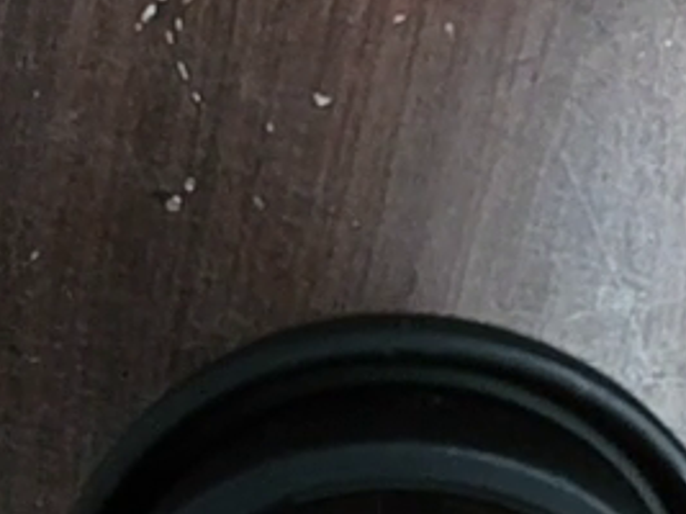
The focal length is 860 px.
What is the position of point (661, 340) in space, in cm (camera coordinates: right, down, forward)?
(8.1, 2.1, 21.0)

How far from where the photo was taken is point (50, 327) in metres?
0.21

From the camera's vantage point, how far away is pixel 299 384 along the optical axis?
0.307 feet

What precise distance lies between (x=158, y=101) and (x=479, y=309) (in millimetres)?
95

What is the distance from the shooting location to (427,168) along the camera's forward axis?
0.21 metres

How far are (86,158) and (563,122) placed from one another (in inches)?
4.74

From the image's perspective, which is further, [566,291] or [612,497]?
[566,291]

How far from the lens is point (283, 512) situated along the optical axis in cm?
8.4

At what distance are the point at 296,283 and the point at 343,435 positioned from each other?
0.427 feet

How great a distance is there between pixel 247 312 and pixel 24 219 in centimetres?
6.3

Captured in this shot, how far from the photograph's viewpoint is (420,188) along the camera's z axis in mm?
210

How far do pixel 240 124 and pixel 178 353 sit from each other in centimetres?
5.9

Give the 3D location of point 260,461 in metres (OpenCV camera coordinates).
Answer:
(-0.008, 0.020, 0.081)

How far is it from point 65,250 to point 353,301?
74 mm

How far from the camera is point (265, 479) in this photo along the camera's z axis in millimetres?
81

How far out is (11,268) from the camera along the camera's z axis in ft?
0.70

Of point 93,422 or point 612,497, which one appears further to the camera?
point 93,422

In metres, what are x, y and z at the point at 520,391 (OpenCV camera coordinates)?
(0.019, 0.015, 0.092)

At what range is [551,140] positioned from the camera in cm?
20.9

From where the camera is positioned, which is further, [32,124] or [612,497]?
[32,124]

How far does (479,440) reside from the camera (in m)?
0.08
